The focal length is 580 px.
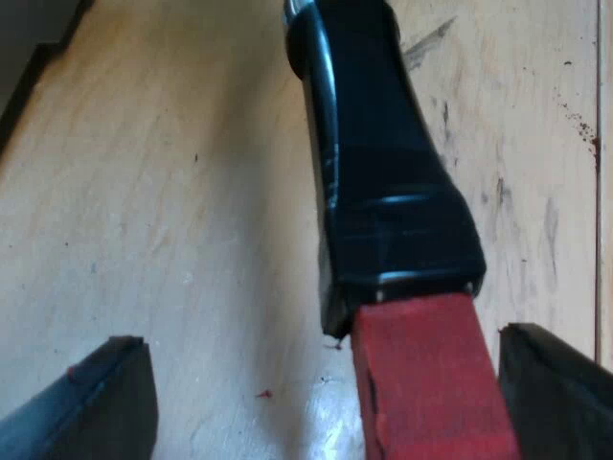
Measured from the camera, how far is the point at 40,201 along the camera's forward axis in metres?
0.23

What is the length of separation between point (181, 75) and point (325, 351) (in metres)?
0.14

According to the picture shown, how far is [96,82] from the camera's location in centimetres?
25.9

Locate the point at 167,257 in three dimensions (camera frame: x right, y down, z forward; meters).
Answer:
(-0.058, 0.005, 0.229)

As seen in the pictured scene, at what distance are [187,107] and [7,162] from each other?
7.6cm

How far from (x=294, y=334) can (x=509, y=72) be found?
0.17 meters

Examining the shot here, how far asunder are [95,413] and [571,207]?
22.6 centimetres

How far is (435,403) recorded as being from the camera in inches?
3.30

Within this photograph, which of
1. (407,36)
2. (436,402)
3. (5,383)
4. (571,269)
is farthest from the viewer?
(407,36)

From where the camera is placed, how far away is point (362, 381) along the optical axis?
0.09 m

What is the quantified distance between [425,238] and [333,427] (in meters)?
0.13

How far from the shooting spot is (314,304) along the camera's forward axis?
227 mm

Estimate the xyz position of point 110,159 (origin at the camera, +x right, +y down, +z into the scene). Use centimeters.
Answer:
(-8.5, -3.5, 24.4)

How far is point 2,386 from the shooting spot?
0.20 metres

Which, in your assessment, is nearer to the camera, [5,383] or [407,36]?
[5,383]

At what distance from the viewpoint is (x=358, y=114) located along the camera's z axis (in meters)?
0.11

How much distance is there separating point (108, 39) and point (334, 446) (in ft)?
0.67

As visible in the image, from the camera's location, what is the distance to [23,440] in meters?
0.08

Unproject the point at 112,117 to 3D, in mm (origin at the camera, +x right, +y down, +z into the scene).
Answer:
(-87, -55, 252)

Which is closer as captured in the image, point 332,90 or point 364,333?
point 364,333

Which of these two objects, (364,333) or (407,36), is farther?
(407,36)

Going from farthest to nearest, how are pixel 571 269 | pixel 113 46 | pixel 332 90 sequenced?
pixel 113 46, pixel 571 269, pixel 332 90

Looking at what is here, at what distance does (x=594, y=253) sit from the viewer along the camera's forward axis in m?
0.25
